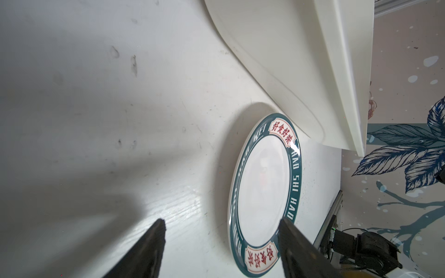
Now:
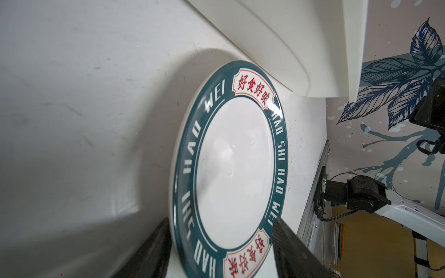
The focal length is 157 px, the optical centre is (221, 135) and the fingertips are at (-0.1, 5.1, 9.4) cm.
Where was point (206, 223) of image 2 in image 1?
[240, 215]
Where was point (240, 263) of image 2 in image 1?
[255, 259]
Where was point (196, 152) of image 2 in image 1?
[243, 165]
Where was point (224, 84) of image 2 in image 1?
[265, 126]
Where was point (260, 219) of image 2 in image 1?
[272, 233]
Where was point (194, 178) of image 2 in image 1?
[239, 181]
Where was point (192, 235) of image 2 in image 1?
[233, 217]
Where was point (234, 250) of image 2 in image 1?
[252, 247]
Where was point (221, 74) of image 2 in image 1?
[266, 120]
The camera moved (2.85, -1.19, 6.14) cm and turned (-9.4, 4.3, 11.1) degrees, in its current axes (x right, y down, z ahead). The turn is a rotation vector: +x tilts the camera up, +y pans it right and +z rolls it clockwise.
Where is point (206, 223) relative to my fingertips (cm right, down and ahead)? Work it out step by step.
In image 1: (240, 215)
Lens distortion: small
Corrected for the turn = (240, 215) rotated by (9.4, -4.3, -11.1) degrees = (239, 181)
Disparity in y = 181 - 223 = -42 px
Pixels from centre = 181 - 135 = 46 px
Depth = (focal length * move down - pixels from centre * move ahead) / disparity = (157 * (-1.19) - 46 * 6.14) / (-42) = (-186.83 - 282.44) / (-42) = -469.27 / (-42) = 11.2 cm
Right of the camera ~ -1.0 cm
Down from the camera ~ 5.8 cm
From the fingertips = (right, down, depth) - fingertips = (-1.0, 5.8, 11.2) - (-0.1, 5.1, 9.4) = (-0.9, 0.7, 1.8) cm
Between the fingers? maybe
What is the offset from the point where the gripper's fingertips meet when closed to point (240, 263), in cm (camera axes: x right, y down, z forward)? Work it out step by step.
In image 1: (255, 259)
Lens distortion: small
Corrected for the turn = (255, 259) rotated by (9.4, -4.3, -11.1) degrees = (258, 214)
Disparity in y = 214 - 263 = -49 px
Pixels from centre = 214 - 135 = 79 px
Depth = (focal length * move down - pixels from centre * move ahead) / disparity = (157 * (-1.19) - 79 * 6.14) / (-49) = (-186.83 - 485.06) / (-49) = -671.89 / (-49) = 13.7 cm
Right of the camera ~ 1.7 cm
Down from the camera ~ 10.5 cm
From the fingertips = (right, down, depth) - fingertips = (1.7, 10.5, 13.7) - (-0.1, 5.1, 9.4) = (1.8, 5.4, 4.3) cm
Between the fingers? no
